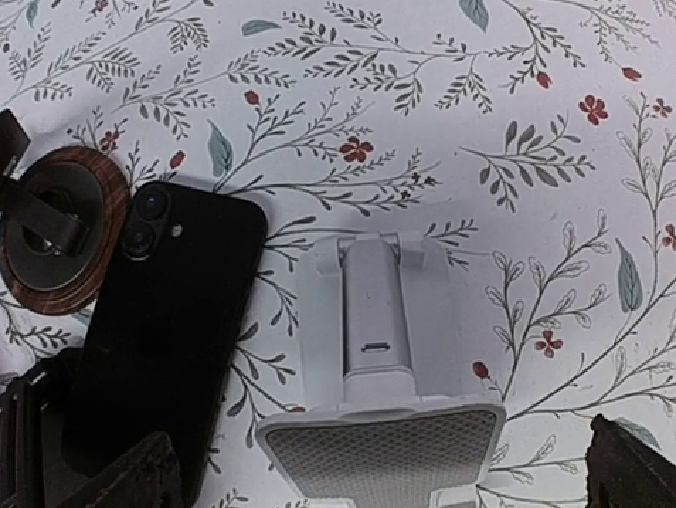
Question: Please identify which of the round wooden-base stand at (57, 224) and the white phone stand at (383, 361) is closest to the gripper fingertips.
Answer: The white phone stand

